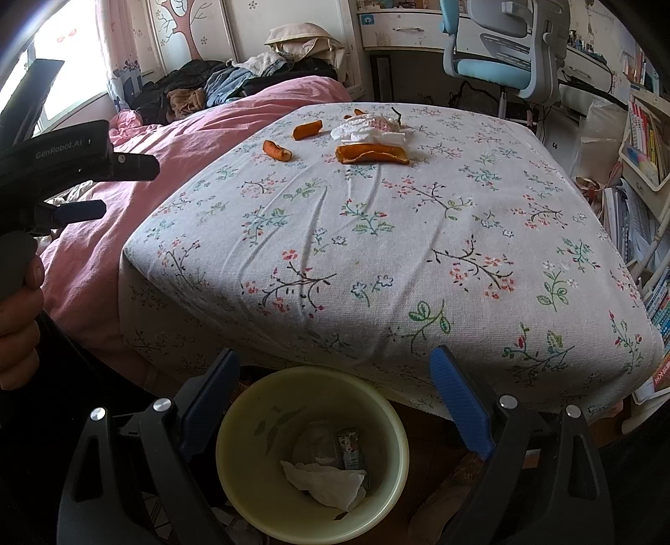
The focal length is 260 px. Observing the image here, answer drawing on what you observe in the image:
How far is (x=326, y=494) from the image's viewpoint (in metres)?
0.318

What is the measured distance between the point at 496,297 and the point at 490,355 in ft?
0.106

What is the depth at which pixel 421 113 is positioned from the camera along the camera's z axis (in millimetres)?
380

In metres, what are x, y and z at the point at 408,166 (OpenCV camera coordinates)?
(0.077, -0.119, 0.240)

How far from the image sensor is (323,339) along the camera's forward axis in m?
0.155

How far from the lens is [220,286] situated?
16.7 cm

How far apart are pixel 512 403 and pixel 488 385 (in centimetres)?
1.4

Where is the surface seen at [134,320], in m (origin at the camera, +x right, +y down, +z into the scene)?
(-0.255, 0.049, 0.254)

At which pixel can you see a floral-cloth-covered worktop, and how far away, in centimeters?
(377, 251), 15.9 centimeters

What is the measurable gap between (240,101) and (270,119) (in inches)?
4.70

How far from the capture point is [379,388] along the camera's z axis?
10.92 inches

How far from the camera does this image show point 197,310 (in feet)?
0.754

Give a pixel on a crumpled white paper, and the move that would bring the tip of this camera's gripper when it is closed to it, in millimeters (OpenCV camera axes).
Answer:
(326, 482), offset (-14, 289, 198)

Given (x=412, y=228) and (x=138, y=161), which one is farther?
(x=412, y=228)

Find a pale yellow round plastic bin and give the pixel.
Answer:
[234,452]

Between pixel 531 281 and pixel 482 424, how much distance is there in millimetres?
108

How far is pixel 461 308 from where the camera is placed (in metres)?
0.122

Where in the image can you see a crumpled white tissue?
(368,127)

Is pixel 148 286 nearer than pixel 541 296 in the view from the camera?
No

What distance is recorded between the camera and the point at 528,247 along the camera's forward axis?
0.144 meters

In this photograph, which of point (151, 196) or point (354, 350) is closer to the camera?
point (354, 350)
